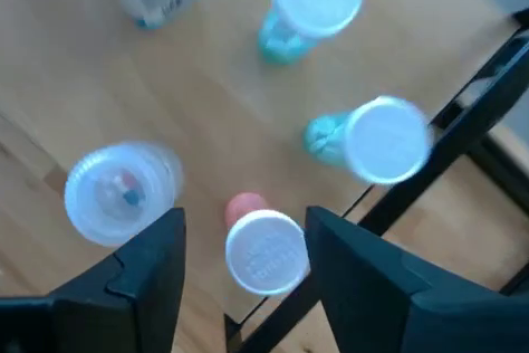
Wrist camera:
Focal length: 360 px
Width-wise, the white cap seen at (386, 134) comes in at 1.0 inches.
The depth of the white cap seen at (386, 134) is 4.4 inches.
